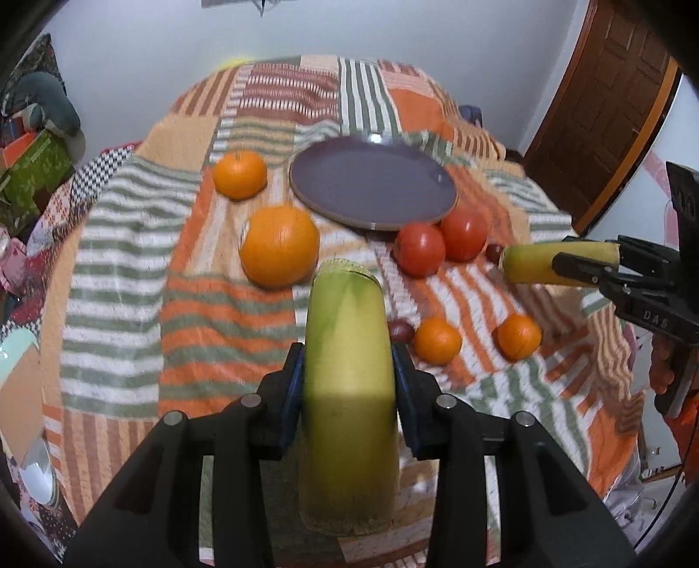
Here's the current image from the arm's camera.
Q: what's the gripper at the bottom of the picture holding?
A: a greenish-yellow, corn-shaped object
Q: Give the depth of the purple plate at <371, 188> relative to the camera. (Unit: mm) Roughly is fine.
A: 288 millimeters
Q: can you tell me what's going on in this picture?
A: a gripper holds a greenish-yellow, corn-shaped object over a striped patchwork cloth with a dark plate and some orange and red fruits on it, while another gripper on the right holds a similar yellowish object.
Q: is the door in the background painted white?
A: no, it's brown
Q: farther from camera: pixel <274, 331> or pixel <253, 363>?
A: Pixel <274, 331>
